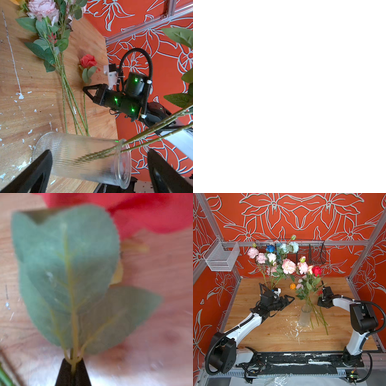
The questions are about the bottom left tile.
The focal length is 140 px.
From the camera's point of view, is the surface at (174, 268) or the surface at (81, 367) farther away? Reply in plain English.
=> It would be the surface at (174, 268).
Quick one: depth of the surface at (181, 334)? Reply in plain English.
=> Close to 108mm.
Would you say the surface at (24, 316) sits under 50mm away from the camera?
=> no
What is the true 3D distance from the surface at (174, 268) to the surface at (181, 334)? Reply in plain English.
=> Roughly 42mm in a straight line.
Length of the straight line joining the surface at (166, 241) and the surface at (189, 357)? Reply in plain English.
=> approx 74mm
